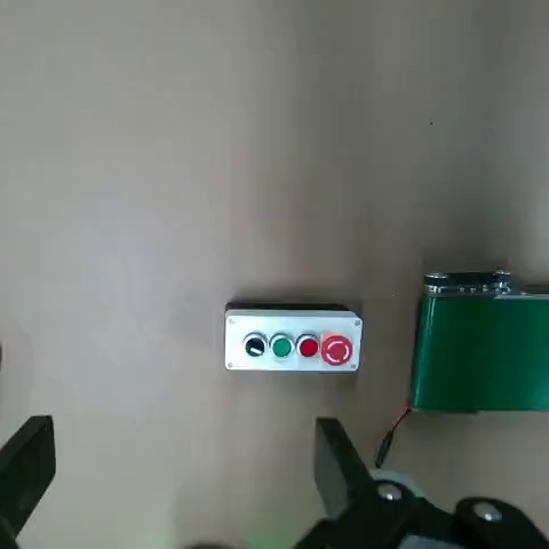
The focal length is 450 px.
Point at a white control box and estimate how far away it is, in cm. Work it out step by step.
Pixel: (269, 340)
Endpoints: (225, 339), (360, 341)
Span in pixels = sqrt((360 - 225)^2 + (341 - 339)^2) = 135 px
True span: about 16.9 cm
Depth = focal length * true span / span in pixels = 450 * 16.9 / 135 = 56.3 cm
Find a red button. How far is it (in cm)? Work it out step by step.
Pixel: (337, 348)
Endpoints: (321, 350), (352, 350)
Span in pixels = 352 - 321 = 31 px
True span: about 3.8 cm
Depth = focal length * true span / span in pixels = 450 * 3.8 / 31 = 55.2 cm
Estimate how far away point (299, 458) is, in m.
0.664
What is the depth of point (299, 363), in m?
0.556
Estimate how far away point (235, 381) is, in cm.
64.1
